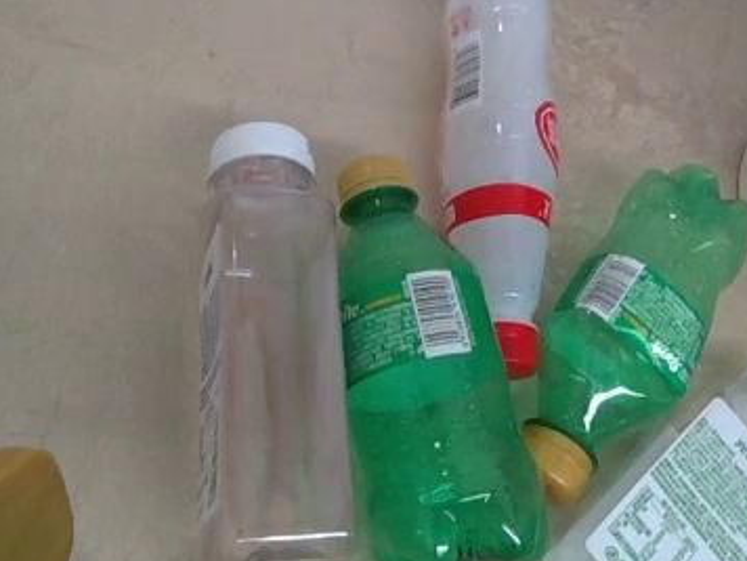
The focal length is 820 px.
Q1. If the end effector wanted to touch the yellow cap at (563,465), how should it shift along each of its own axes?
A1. The fingertips will meet the yellow cap at (563,465) after a gripper-frame move of 3.6cm to the right, 15.5cm down and 15.5cm forward.

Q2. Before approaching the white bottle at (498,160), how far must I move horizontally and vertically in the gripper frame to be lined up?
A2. The gripper should go 1.4cm to the right and 7.8cm down.

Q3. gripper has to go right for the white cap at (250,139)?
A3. no

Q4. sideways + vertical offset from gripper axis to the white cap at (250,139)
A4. The alignment correction needed for the white cap at (250,139) in the gripper's frame is 8.1cm to the left and 5.0cm down.

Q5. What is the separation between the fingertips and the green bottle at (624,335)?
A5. Looks like 23.8cm.

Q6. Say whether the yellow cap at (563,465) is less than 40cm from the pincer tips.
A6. yes

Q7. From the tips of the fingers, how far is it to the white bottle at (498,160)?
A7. 26.6cm in a straight line.

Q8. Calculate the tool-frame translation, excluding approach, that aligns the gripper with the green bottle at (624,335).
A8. To center the green bottle at (624,335) on the tool axis, the gripper moves 6.2cm to the right and 12.5cm down.

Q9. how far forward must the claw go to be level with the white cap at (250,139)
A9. Roughly 21.2cm ahead of the tips.

